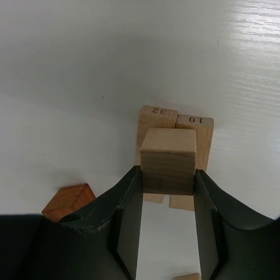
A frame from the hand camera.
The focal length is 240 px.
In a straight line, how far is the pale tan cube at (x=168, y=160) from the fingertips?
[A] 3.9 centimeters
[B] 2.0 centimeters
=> B
